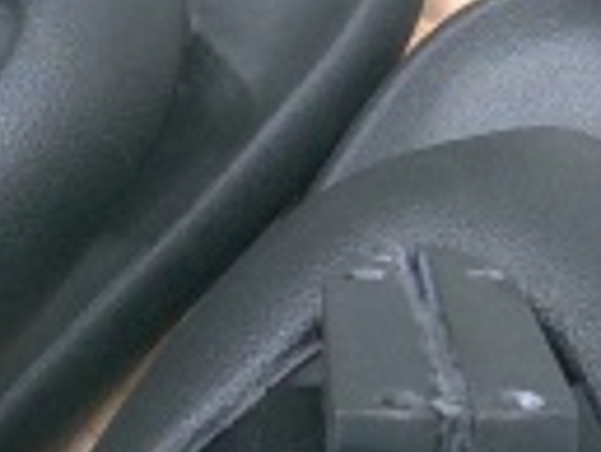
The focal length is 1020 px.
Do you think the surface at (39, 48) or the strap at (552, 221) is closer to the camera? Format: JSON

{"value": "strap at (552, 221)"}

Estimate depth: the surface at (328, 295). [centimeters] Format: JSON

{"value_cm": 9.6}

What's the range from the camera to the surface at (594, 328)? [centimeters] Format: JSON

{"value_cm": 10.2}

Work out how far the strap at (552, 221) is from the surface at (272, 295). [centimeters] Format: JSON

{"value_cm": 3.4}

